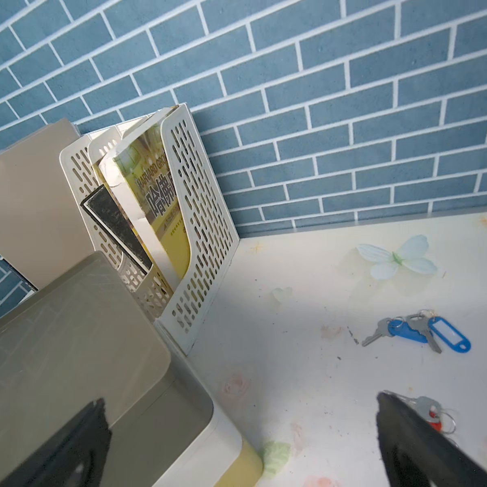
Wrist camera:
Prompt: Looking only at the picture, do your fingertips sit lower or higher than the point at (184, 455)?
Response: higher

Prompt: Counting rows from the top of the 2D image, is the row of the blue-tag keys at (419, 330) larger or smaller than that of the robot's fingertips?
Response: smaller

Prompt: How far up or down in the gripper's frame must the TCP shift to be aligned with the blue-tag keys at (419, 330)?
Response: down 15.2 cm

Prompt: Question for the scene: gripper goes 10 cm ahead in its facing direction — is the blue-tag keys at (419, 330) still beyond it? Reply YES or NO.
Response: YES

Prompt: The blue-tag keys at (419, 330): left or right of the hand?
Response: right

